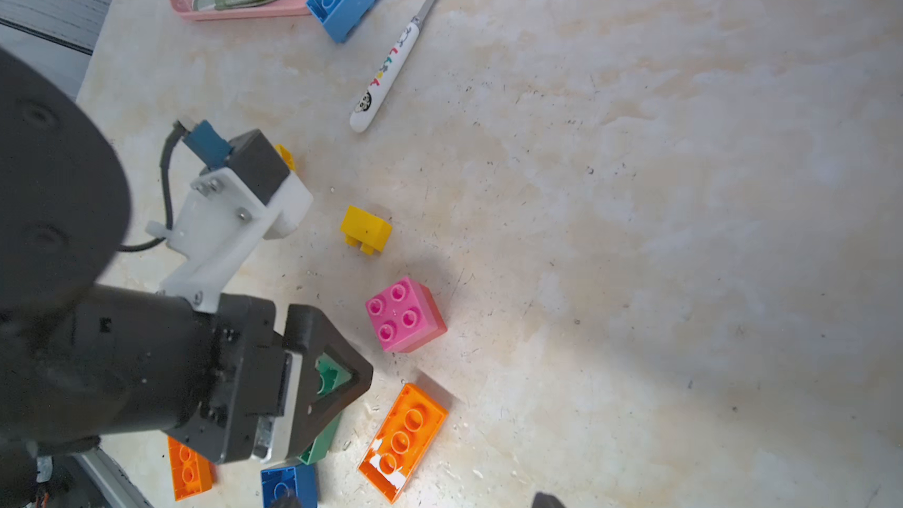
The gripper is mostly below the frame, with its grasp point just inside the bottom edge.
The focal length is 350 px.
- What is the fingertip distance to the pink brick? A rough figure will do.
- 0.12 metres.
